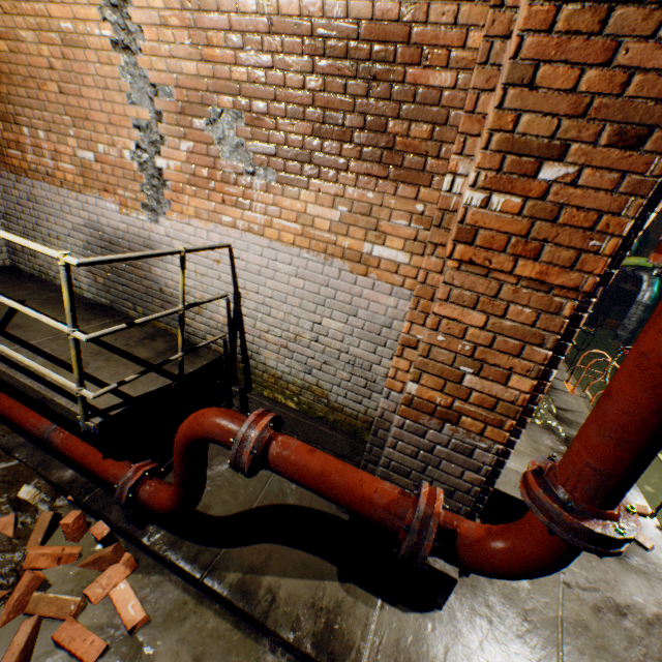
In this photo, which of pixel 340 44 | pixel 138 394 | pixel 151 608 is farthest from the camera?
pixel 138 394

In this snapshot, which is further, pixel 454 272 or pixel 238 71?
pixel 238 71

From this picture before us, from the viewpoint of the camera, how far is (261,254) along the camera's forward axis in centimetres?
306

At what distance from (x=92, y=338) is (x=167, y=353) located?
1333mm

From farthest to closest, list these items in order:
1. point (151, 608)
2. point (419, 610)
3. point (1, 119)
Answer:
point (1, 119) → point (419, 610) → point (151, 608)

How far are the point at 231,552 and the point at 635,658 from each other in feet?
9.90

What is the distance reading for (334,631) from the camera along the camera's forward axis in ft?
7.54

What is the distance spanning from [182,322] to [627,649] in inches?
165

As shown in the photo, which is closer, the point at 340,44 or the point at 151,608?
the point at 340,44

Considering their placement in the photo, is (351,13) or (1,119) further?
(1,119)

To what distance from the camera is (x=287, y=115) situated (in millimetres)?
2463

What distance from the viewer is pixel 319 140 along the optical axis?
246 centimetres

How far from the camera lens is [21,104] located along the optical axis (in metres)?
3.57

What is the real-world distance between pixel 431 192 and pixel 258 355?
2.24 meters

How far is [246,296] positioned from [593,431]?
9.31 feet

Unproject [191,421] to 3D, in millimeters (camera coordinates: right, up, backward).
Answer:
(-866, -563, -2061)

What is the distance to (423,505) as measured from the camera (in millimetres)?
1589

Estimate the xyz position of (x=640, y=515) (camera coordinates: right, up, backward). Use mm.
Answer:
(3504, -2089, -3744)

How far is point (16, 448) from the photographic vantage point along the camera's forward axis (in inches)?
122

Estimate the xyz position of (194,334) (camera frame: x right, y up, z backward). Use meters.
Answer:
(-1.54, -0.04, -3.74)

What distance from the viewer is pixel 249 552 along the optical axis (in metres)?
2.65

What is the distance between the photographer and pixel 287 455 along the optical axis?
6.03 ft

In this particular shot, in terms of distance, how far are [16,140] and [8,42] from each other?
1.02m
